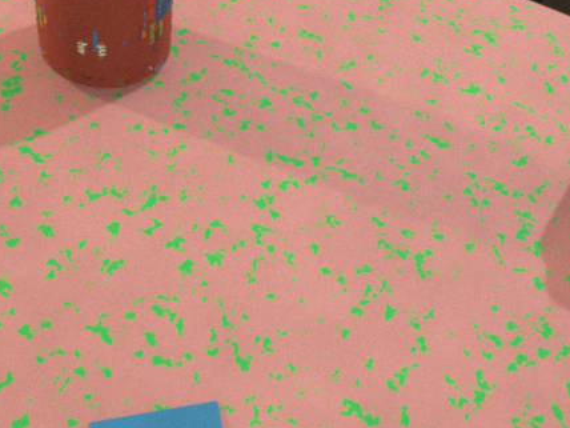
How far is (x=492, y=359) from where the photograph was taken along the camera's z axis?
47.3 cm

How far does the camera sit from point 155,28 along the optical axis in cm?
52.2

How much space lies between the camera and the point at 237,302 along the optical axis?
47.4 centimetres

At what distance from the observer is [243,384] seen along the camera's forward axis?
447 millimetres

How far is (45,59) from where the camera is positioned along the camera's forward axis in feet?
1.786

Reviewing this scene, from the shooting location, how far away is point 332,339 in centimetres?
46.8

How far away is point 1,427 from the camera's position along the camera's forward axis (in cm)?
42.1

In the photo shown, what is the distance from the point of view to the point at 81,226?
489mm
